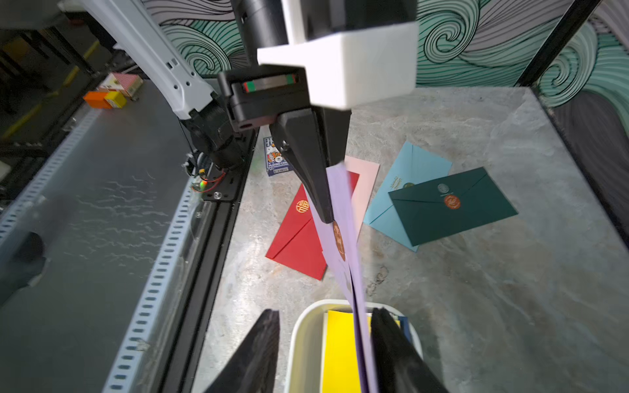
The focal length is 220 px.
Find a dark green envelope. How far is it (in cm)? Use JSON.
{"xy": [468, 191], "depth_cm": 43.3}
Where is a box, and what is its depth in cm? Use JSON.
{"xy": [125, 84], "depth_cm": 62.9}
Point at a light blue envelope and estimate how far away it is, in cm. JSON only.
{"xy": [418, 167], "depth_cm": 46.9}
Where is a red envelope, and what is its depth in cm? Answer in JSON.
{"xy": [295, 246], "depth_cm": 40.4}
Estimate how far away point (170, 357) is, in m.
0.341
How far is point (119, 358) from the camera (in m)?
0.343
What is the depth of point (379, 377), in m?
0.082
